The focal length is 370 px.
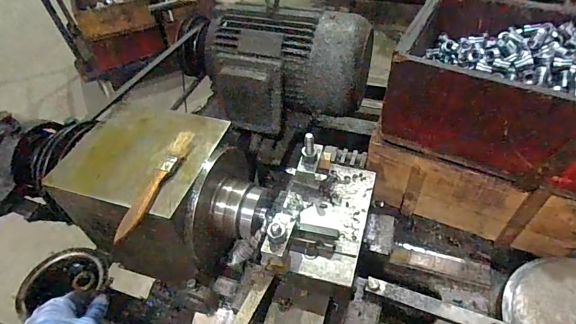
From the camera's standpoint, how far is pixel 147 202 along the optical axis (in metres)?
0.396

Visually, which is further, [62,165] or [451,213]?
[451,213]

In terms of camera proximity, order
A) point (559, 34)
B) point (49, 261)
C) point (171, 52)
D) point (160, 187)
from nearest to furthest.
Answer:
point (160, 187), point (559, 34), point (49, 261), point (171, 52)

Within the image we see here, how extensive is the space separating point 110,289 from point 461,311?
53.6cm

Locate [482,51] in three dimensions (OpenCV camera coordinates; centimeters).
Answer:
(30.7, -17.5, 58.2)

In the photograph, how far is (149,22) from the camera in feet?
6.998

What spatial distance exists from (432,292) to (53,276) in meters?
0.610

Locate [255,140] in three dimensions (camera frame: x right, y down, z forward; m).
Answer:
(-0.064, -0.043, 0.735)

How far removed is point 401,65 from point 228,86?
29.9 centimetres

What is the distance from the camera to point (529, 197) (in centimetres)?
54.9

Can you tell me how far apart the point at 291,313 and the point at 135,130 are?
0.304 meters

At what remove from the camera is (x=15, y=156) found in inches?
20.73

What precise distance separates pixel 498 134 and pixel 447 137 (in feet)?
0.228

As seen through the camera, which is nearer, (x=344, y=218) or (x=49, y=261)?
(x=344, y=218)

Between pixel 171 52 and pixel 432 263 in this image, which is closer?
pixel 432 263

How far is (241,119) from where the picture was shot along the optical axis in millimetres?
680

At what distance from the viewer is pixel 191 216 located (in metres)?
0.417

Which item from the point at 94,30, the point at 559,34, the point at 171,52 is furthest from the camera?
the point at 94,30

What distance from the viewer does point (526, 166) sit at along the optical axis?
20.31 inches

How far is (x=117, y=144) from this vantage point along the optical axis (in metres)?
0.474

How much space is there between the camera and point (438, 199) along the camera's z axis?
0.644 m

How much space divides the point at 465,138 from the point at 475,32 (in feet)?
0.719

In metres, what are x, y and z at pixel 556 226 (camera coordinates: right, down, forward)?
(0.416, 0.100, 0.566)
